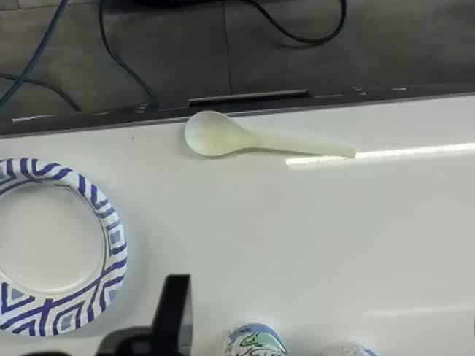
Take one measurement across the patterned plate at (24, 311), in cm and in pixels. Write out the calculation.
True size ≈ 14.8 cm
Opposite edges: (32, 158), (32, 335)
Apparent size = 335 - 158 = 177 px
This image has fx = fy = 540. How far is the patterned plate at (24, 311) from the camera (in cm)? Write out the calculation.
Depth = focal length · true size / apparent size = 540 · 14.8 / 177 = 45.2 cm
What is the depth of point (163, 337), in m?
0.124
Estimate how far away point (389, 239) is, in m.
0.474
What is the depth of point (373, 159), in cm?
45.4
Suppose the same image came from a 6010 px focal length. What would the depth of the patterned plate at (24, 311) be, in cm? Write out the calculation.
Depth = focal length · true size / apparent size = 6010 · 14.8 / 177 = 502.5 cm
